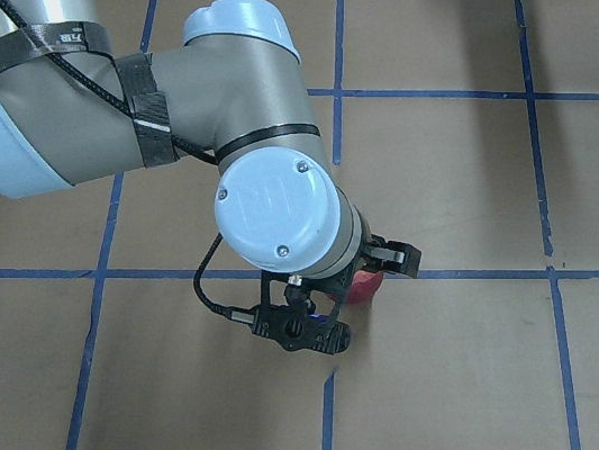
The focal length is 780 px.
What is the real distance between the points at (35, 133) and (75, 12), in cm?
8.6
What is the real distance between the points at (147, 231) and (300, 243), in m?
0.436
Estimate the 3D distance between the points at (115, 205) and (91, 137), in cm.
39.9
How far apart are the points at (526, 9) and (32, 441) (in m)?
0.765
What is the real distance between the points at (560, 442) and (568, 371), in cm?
7.2
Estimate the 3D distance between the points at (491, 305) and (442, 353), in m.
0.077
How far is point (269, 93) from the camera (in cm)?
53.2
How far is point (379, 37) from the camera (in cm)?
101.8
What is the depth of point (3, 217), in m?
0.868
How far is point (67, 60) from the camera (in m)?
0.511
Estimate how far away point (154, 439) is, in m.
0.762
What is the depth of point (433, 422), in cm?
77.9
